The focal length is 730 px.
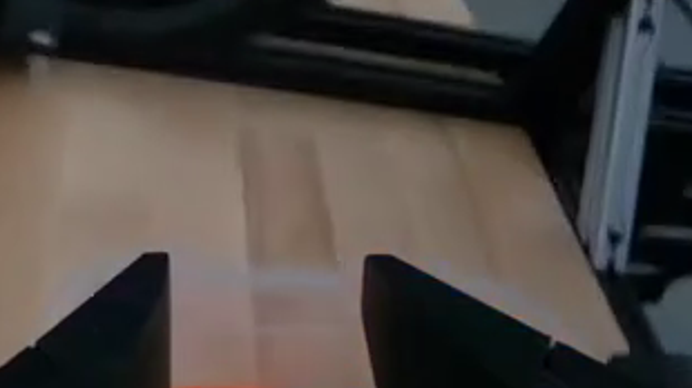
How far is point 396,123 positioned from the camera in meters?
0.452

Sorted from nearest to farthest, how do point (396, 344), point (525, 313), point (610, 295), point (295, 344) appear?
1. point (396, 344)
2. point (295, 344)
3. point (525, 313)
4. point (610, 295)

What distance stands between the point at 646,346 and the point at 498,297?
78 millimetres

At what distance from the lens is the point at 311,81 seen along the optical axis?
438 mm

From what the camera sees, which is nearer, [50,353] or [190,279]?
[50,353]

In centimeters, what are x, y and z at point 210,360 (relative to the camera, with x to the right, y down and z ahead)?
(-5.7, 6.9, 29.8)

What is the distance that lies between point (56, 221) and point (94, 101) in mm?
87

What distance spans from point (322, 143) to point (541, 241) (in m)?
0.131

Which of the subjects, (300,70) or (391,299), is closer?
(391,299)

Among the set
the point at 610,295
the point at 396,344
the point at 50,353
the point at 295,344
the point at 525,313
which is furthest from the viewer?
the point at 610,295

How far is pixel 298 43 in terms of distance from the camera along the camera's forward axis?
0.456 m

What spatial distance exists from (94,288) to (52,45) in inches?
5.49

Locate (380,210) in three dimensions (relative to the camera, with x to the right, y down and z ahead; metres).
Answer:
(0.016, 0.009, 0.396)

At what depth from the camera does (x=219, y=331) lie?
308 mm

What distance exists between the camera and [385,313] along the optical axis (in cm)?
9.9

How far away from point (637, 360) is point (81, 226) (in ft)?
0.896

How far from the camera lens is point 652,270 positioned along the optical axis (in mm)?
622

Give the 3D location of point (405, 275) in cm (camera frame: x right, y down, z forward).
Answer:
(0.7, 1.1, 9.9)

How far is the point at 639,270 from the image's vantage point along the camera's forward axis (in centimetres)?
62.0

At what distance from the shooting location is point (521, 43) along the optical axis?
518 mm

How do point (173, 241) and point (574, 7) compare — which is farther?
point (574, 7)

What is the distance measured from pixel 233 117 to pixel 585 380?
1.140 ft

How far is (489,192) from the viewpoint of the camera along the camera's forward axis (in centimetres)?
43.7
